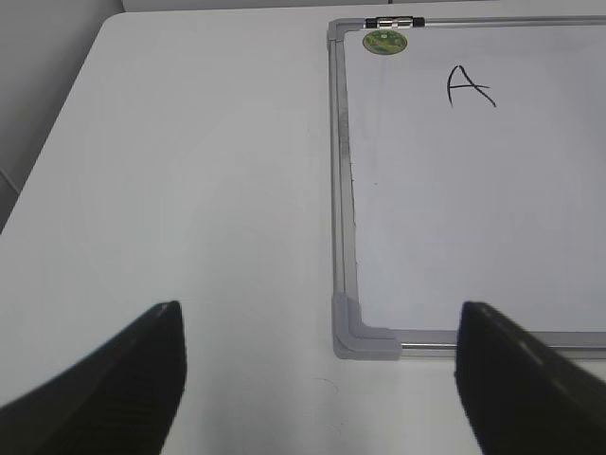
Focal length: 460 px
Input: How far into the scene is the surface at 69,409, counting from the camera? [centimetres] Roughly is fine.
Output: Estimated at 7 cm.
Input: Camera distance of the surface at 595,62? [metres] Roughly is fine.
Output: Somewhere near 0.55 m.
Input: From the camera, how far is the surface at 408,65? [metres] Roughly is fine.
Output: The camera is 0.56 m from the surface at 408,65.
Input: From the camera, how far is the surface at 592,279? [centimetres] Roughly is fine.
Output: About 37 cm.
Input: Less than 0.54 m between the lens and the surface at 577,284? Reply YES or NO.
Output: YES
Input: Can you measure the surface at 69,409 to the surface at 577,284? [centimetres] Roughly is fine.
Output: Straight line: 39 cm.
